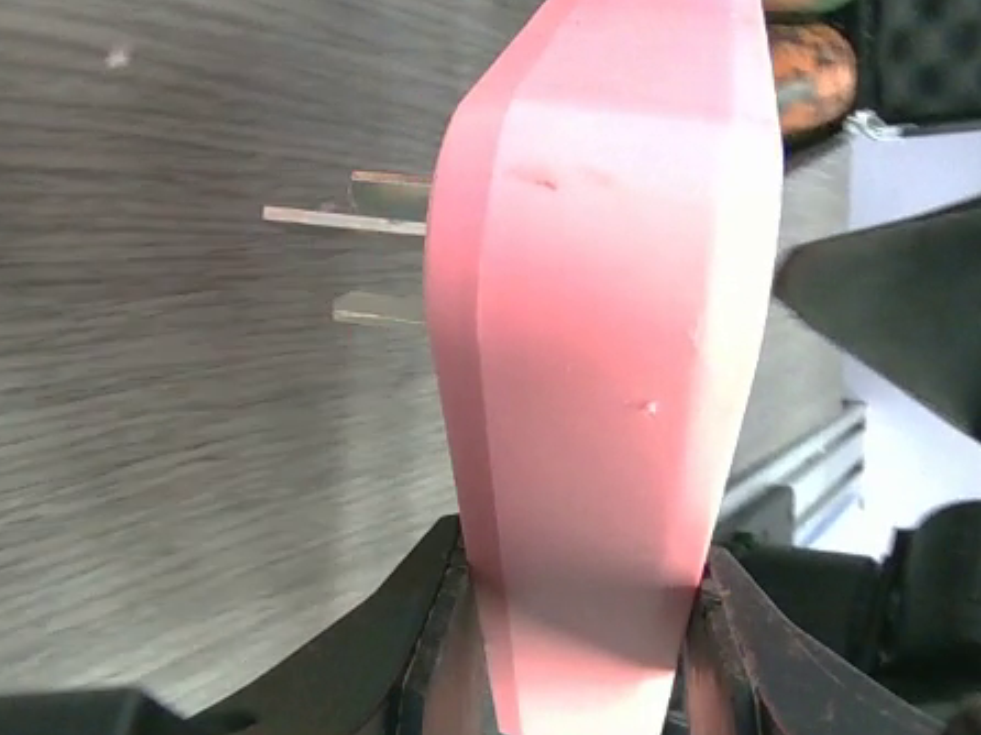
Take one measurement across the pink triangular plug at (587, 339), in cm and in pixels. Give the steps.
Physical size ≈ 3.0 cm
Endpoints: (427, 325), (758, 355)
Size in the image = √((758 - 427)² + (355 - 325)²) = 332 px
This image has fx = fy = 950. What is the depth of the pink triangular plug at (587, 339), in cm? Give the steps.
Depth = focal length × physical size / size in the image = 950 × 3.0 / 332 = 8.6 cm
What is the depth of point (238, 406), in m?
0.176
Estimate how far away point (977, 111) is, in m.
0.454
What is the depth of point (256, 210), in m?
0.176
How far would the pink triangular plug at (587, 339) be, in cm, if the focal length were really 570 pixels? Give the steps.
Depth = focal length × physical size / size in the image = 570 × 3.0 / 332 = 5.2 cm
